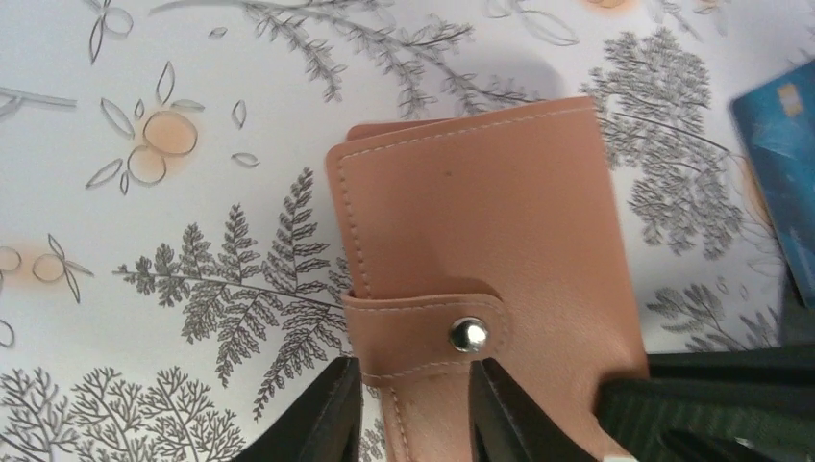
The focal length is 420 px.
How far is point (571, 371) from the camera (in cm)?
11.5
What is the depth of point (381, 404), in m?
0.109
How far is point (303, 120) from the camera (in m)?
0.115
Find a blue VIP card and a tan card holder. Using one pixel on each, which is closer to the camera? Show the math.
Blue VIP card: pixel (774, 111), depth ≈ 15.4 cm
Tan card holder: pixel (474, 196), depth ≈ 10.5 cm
Compare the depths: 10.5 < 15.4
Closer to the camera: tan card holder
